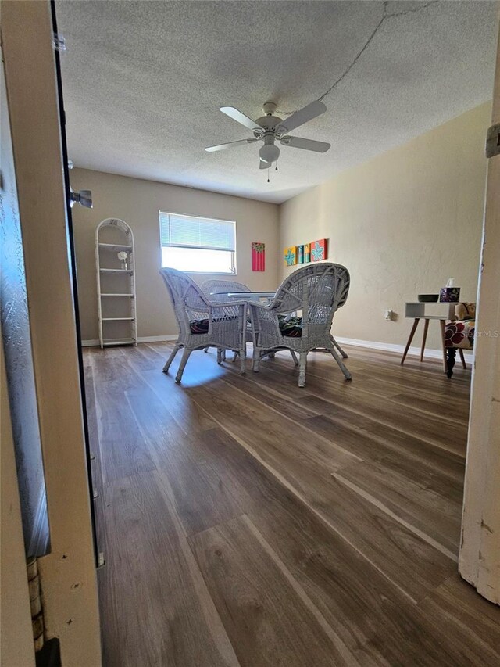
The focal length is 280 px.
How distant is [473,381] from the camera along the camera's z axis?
56 centimetres

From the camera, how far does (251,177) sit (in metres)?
4.06

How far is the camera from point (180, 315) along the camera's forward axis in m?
2.08

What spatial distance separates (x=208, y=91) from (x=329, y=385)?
101 inches

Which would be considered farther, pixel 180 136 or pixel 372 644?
pixel 180 136

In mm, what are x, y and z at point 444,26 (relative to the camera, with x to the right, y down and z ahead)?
(1233, -1949, 1764)

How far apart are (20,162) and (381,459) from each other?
1.25 metres

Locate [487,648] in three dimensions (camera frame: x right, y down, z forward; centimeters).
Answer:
(40, 53, 47)

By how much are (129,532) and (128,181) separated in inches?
180

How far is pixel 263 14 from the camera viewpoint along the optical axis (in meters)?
1.68

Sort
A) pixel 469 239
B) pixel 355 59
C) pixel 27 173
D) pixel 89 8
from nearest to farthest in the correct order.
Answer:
pixel 27 173
pixel 89 8
pixel 355 59
pixel 469 239

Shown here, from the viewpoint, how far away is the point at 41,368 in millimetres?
357

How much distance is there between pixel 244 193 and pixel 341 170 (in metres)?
1.60

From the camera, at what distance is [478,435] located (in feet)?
1.79

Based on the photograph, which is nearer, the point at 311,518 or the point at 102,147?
the point at 311,518

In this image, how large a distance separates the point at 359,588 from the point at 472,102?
371cm

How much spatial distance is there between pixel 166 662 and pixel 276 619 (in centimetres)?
19

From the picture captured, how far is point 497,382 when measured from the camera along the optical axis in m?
0.51

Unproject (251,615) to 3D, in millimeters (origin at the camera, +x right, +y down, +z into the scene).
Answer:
(2, 523, 517)

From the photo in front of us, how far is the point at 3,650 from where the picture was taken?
0.86 ft

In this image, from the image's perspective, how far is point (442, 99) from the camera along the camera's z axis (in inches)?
96.4

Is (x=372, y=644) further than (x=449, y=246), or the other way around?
(x=449, y=246)

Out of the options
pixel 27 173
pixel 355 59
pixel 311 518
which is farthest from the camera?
pixel 355 59
